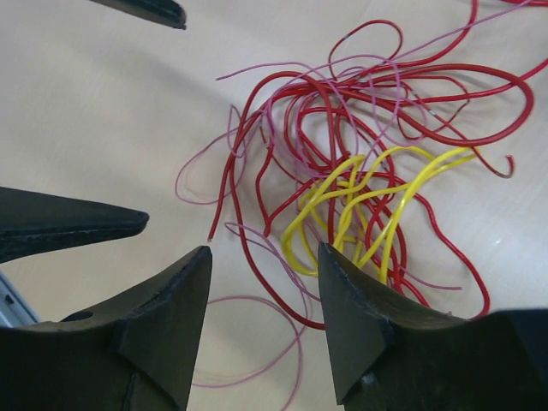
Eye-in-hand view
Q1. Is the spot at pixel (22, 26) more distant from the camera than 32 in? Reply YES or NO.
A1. NO

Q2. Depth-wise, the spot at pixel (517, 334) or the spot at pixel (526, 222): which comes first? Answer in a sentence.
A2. Looking at the spot at pixel (517, 334) and the spot at pixel (526, 222), the camera sits closer to the spot at pixel (517, 334).

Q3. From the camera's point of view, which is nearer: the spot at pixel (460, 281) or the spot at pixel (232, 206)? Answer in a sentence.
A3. When the spot at pixel (460, 281) and the spot at pixel (232, 206) are compared by distance to the camera, the closer is the spot at pixel (460, 281).

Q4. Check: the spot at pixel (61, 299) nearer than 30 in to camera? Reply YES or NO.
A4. YES

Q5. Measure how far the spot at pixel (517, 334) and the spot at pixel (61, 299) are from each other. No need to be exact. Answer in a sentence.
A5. The estimated distance from the spot at pixel (61, 299) to the spot at pixel (517, 334) is 13 in.

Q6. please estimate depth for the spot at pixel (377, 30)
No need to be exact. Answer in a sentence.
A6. The camera sees the spot at pixel (377, 30) at a depth of 8 in.

